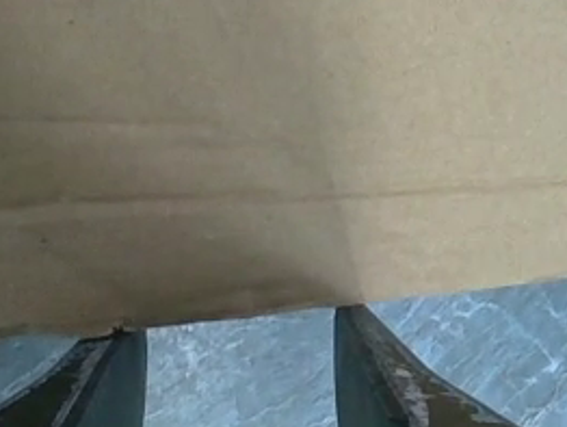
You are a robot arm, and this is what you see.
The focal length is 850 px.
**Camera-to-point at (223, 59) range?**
12.2 centimetres

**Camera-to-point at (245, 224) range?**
13.0 centimetres

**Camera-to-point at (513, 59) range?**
14.3 centimetres

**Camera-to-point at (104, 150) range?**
11.8 centimetres

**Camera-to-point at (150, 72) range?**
11.8 centimetres

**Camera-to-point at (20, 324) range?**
11.7 centimetres

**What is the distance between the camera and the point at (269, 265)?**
13.3 centimetres

